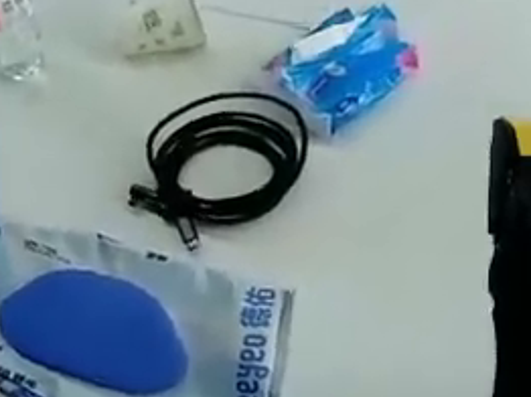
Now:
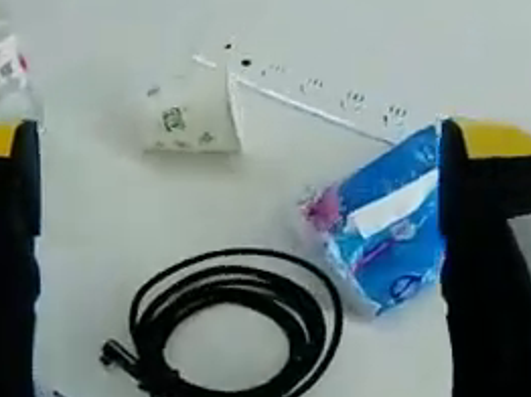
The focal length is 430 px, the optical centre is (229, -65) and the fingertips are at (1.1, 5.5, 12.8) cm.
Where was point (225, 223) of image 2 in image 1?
[204, 87]
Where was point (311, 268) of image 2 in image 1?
[275, 100]
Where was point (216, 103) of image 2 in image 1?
[183, 1]
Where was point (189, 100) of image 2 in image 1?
[161, 4]
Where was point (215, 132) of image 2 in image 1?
[185, 26]
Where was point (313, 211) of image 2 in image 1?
[270, 64]
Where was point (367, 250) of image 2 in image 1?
[314, 82]
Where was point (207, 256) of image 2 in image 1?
[198, 102]
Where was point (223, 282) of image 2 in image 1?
[214, 119]
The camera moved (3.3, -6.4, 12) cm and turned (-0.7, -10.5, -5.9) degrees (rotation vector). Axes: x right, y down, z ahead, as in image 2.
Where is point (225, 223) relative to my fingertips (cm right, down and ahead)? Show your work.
Match in image 1: (204, 87)
Lens distortion: too large to triangulate
Depth by eye ≈ 25.4 cm
Right of the camera ≈ -0.3 cm
Down from the camera ≈ 20.4 cm
From the fingertips = (right, down, depth) - fingertips = (-0.3, 20.4, 25.4) - (1.1, 5.5, 12.8) = (-1.4, 14.9, 12.6) cm
Would closing now pinch that exact spot? no
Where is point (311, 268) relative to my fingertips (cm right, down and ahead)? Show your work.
Match in image 1: (275, 100)
Lens distortion: too large to triangulate
Depth by eye ≈ 19.4 cm
Right of the camera ≈ 4.8 cm
Down from the camera ≈ 19.7 cm
From the fingertips = (right, down, depth) - fingertips = (4.8, 19.7, 19.4) - (1.1, 5.5, 12.8) = (3.7, 14.2, 6.6) cm
Would closing now pinch that exact spot? no
